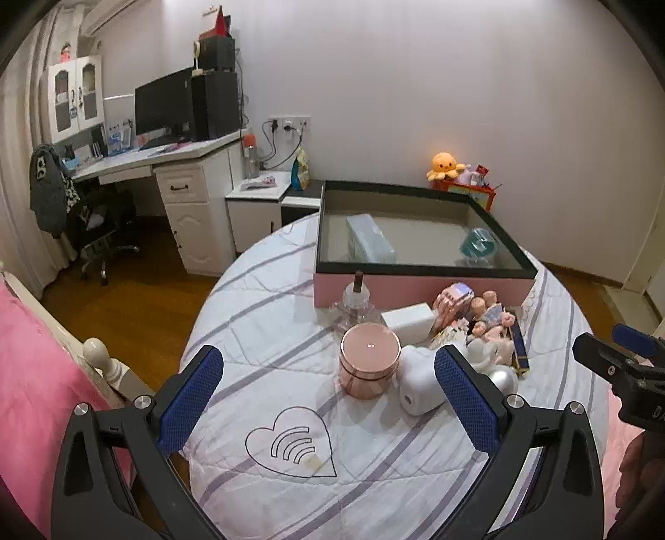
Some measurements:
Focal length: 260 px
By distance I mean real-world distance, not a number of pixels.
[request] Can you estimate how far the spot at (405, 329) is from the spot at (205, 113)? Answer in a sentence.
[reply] It's about 1.293 metres.
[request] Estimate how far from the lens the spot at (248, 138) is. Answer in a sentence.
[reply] It's roughly 1.234 metres from the lens.
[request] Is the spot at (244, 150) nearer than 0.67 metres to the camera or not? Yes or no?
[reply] no
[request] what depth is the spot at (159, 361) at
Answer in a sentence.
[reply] It's 0.930 metres away.
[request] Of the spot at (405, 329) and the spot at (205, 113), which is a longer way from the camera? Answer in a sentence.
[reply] The spot at (205, 113) is the more distant one.
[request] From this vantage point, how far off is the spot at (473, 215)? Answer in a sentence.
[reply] I'd estimate 0.404 metres.
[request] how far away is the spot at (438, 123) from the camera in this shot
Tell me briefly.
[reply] Maybe 1.133 metres.
